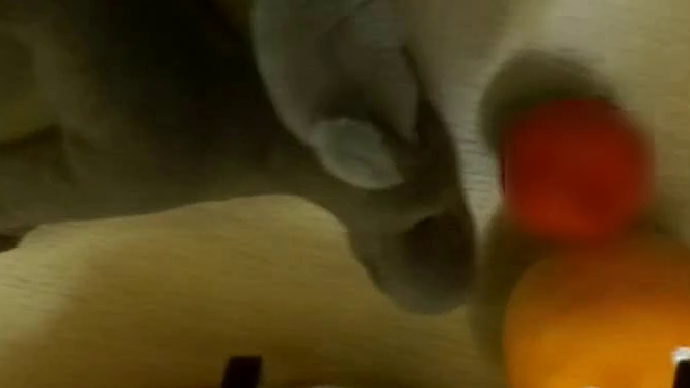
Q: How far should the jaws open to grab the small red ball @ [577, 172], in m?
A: 0.044 m
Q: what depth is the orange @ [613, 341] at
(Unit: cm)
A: 23.5 cm
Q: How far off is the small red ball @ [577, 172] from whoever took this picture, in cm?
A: 21.9 cm
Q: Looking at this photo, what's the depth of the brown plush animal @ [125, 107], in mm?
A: 202 mm
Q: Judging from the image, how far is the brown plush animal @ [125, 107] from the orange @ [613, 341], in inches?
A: 6.3 in
